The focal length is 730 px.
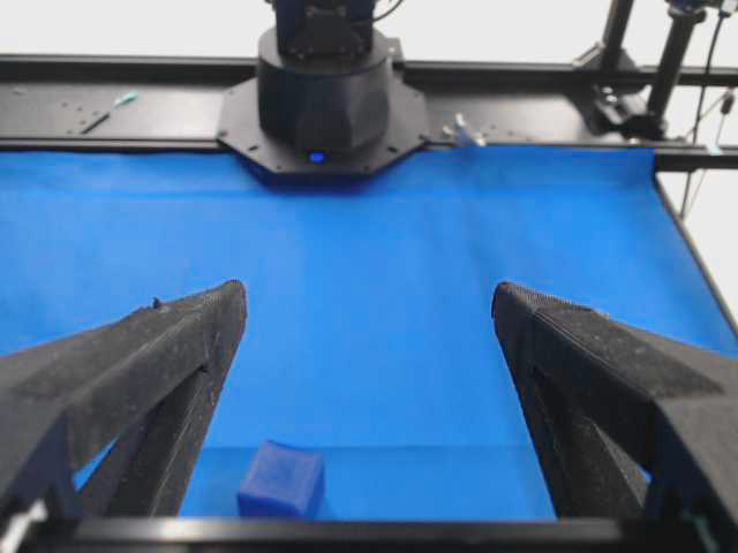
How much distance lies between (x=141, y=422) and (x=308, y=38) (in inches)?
21.82

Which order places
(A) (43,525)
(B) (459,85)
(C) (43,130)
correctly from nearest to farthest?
(A) (43,525), (C) (43,130), (B) (459,85)

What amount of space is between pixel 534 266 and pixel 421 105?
226mm

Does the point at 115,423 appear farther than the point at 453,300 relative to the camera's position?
No

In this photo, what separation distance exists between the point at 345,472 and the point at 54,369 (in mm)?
369

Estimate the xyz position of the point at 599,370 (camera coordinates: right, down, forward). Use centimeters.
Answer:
(3.5, 1.4, 10.6)

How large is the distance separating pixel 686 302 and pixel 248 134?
0.41 meters

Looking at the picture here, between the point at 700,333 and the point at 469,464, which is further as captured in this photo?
the point at 700,333

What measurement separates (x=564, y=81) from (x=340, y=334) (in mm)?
467

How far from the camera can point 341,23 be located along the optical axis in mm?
630

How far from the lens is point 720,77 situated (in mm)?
847

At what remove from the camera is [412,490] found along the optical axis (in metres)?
0.45

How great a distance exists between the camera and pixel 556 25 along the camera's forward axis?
952mm

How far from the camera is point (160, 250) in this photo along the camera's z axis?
1.969 ft

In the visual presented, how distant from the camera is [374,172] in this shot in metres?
0.66

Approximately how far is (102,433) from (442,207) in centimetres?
57.2

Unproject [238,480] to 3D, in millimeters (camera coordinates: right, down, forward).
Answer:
(-73, 128, 447)

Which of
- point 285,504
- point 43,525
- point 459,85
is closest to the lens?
point 43,525

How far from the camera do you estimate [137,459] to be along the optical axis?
0.13m

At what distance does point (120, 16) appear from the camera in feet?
3.05

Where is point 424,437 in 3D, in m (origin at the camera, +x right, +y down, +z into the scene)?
(0.044, 0.108, 0.476)

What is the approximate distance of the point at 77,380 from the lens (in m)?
0.10

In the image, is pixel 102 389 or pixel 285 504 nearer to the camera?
pixel 102 389
